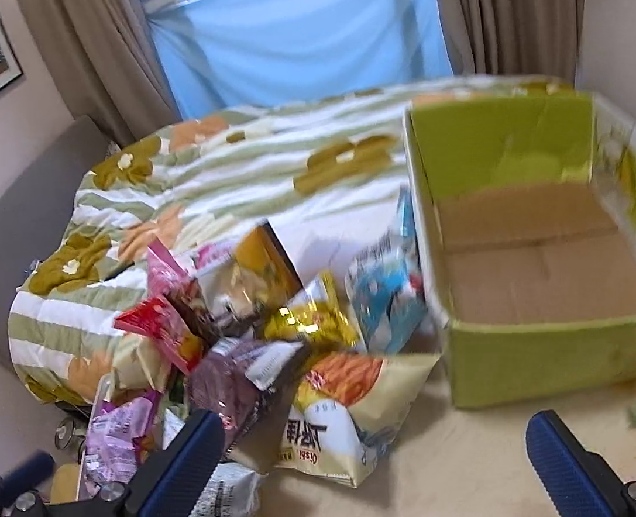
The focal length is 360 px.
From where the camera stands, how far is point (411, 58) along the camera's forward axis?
1512 millimetres

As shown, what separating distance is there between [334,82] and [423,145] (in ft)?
4.650

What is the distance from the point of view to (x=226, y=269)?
342 millimetres

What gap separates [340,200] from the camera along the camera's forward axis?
87.2cm

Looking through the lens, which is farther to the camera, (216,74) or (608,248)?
(216,74)

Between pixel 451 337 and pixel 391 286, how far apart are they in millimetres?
69

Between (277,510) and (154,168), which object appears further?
(154,168)

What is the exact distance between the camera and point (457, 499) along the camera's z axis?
21.8 cm

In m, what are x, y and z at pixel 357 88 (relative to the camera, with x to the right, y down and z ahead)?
(0.165, -0.853, 1.648)

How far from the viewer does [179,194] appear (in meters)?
1.211

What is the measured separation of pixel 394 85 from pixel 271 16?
71.1cm

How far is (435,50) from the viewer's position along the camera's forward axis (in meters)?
1.465

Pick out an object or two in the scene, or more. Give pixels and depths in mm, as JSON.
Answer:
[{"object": "table", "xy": [466, 499], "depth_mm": 215}, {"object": "floral quilt", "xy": [231, 165], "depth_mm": 1181}, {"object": "blue sheet", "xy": [302, 42], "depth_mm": 1500}]

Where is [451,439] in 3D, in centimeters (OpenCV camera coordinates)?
(10.9, 14.9, 25.6)

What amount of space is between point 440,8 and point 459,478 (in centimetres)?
161.0

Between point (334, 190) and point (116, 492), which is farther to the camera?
point (334, 190)

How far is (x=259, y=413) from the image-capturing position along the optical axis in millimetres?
267

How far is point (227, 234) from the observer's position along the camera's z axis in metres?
0.954
